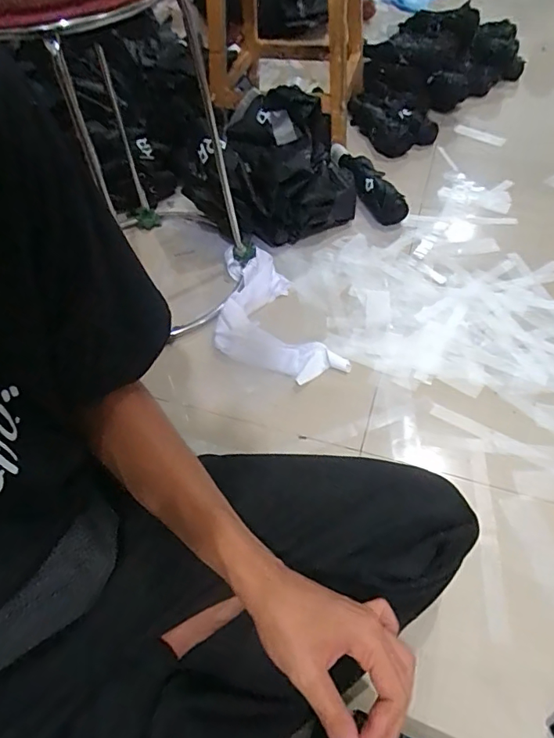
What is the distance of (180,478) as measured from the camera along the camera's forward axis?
0.407 meters

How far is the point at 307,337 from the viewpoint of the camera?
2.570ft

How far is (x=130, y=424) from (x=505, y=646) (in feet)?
1.474

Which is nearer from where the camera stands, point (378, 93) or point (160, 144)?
point (160, 144)

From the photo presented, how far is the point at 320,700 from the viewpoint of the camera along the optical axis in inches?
12.73

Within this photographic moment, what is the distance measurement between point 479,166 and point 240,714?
126.6 cm

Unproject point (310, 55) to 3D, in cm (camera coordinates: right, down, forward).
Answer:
(8.7, -82.2, 126.3)

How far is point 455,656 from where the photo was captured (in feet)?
1.640

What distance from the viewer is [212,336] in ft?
2.569

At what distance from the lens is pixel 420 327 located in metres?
0.783

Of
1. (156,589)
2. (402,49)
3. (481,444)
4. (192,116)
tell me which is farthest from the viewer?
(402,49)

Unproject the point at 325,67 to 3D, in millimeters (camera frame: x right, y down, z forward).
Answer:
(136, -850, 1359)

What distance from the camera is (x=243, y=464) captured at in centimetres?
53.6

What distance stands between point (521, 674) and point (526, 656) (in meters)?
0.018

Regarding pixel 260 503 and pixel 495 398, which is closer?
pixel 260 503

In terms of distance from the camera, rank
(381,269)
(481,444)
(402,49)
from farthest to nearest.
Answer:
(402,49) > (381,269) > (481,444)

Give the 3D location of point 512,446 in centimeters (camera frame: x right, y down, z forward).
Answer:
(31.6, 10.3, 64.8)

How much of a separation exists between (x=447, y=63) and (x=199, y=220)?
2.283 feet

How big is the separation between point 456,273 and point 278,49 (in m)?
0.874

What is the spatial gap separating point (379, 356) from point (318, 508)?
12.78 inches

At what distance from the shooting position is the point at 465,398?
702mm

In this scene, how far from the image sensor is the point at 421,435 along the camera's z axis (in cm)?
67.3

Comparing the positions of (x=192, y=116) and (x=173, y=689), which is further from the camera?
(x=192, y=116)
